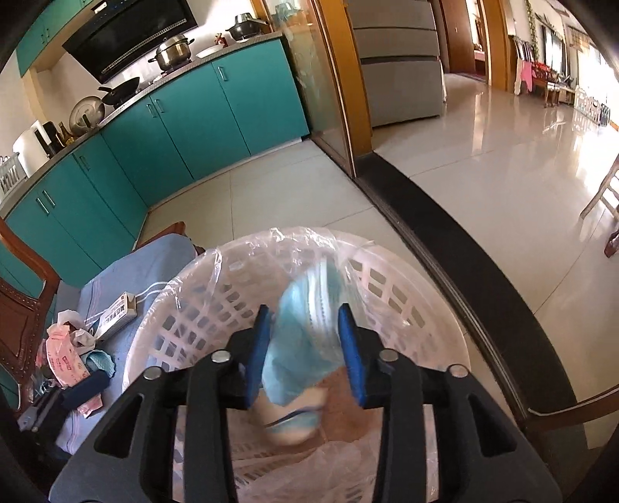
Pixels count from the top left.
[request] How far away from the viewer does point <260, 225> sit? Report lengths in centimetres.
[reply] Point <260, 225> sits about 103.9 centimetres away.
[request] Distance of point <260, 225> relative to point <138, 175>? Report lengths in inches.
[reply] Roughly 40.9 inches in a straight line.
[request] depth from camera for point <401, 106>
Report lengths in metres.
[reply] I'd estimate 1.301 metres.
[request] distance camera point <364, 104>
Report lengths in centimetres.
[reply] Close to 100.9 centimetres.
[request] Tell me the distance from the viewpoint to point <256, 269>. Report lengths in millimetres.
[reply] The depth is 239 millimetres.
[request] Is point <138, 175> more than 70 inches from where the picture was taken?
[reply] no
